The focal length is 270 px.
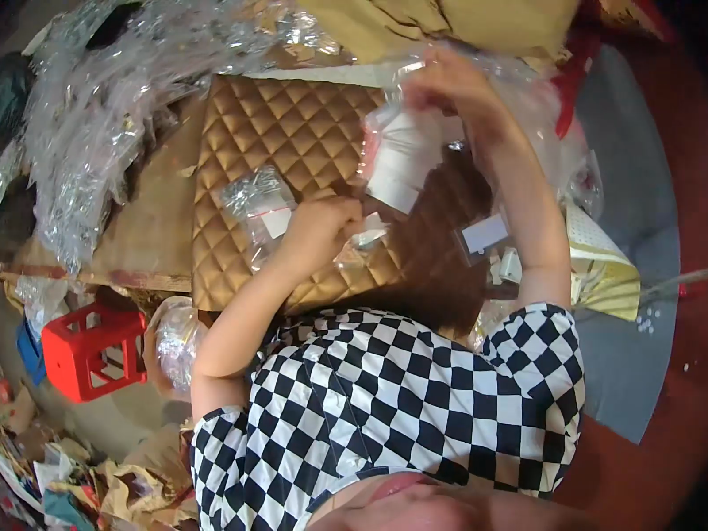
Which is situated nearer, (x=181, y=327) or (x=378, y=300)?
(x=378, y=300)

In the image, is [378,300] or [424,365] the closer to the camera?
[424,365]

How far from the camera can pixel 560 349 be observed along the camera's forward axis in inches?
7.79

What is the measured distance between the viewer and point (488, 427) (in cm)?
17.8

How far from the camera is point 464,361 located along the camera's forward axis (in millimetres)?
253

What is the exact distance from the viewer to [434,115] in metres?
0.414

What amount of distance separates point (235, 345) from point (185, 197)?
27.4 centimetres

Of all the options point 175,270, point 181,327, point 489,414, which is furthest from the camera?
point 181,327

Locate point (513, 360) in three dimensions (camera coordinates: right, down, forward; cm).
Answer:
(16.0, 9.3, 22.4)

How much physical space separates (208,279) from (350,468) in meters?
0.352

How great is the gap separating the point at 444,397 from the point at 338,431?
0.348ft

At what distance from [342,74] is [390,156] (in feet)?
0.613

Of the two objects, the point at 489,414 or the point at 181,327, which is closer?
the point at 489,414

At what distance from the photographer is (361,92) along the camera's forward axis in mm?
411

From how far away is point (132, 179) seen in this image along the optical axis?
39.0cm

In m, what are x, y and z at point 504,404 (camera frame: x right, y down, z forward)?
(0.133, 0.119, 0.188)

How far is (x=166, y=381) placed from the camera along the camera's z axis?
63.2 centimetres

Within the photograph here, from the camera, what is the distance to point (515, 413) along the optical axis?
0.571 ft

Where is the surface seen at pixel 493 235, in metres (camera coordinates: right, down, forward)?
(0.248, -0.054, 0.438)

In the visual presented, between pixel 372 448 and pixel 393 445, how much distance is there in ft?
0.064

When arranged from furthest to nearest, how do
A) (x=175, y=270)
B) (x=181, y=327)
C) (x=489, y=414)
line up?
1. (x=181, y=327)
2. (x=175, y=270)
3. (x=489, y=414)

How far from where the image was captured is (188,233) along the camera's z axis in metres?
0.395

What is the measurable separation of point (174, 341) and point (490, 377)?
2.426 feet
